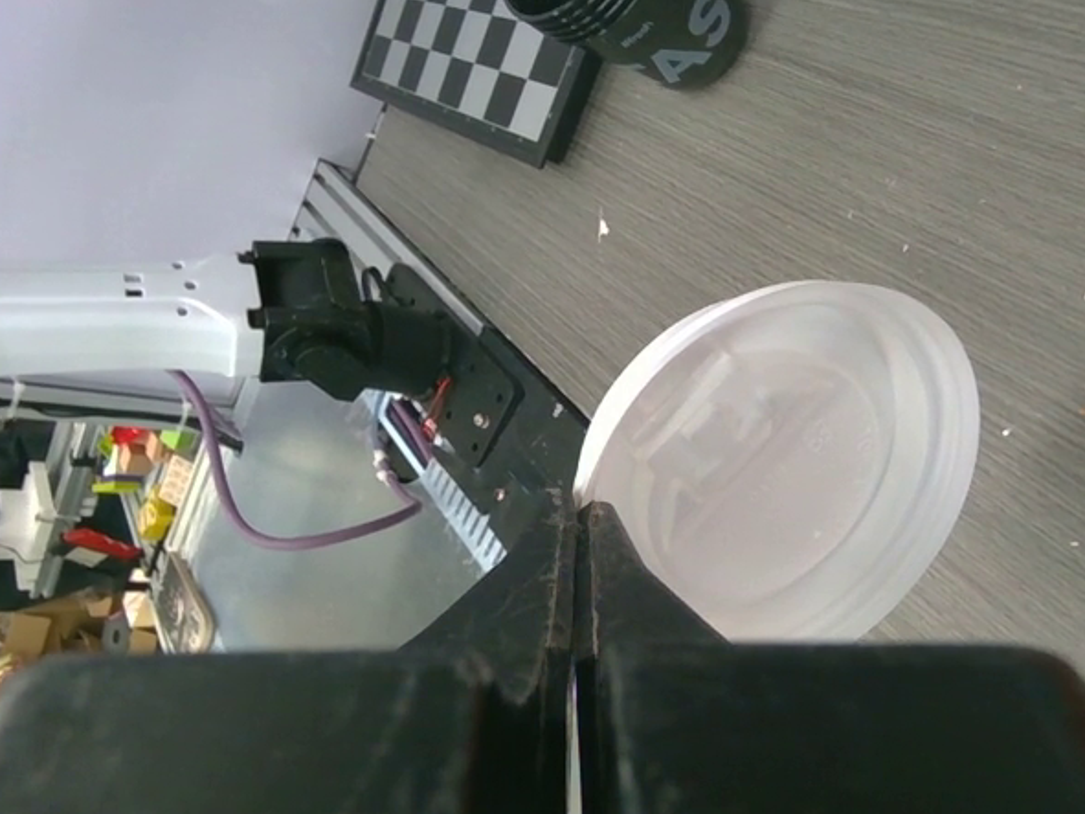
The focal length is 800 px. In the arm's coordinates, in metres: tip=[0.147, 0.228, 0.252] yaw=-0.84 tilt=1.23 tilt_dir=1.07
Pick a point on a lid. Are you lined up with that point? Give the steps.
Lid: at (779, 445)
Where the gripper would land, going straight down: (993, 550)
Gap right in the image ≈ 0.020 m (as if seen from straight overhead; perspective puts the point's pixel left of the landing spot)
Gap up in the image ≈ 0.015 m
Image right, in the arm's axes = (cos(yaw), sin(yaw)) = (cos(-0.84), sin(-0.84)) = (0.667, -0.745)
Image up, in the arm's axes = (-sin(yaw), cos(yaw)) = (0.745, 0.667)
Move = gap right × image right + gap up × image up = 0.020 × (0.667, -0.745) + 0.015 × (0.745, 0.667) = (0.025, -0.005) m
Target = tip + move = (0.147, 0.228) + (0.025, -0.005) = (0.172, 0.223) m
Length of the move = √(0.025² + (-0.005)²) = 0.025 m
Lined up (within 0.02 m)? 0.025 ≥ 0.02, so no
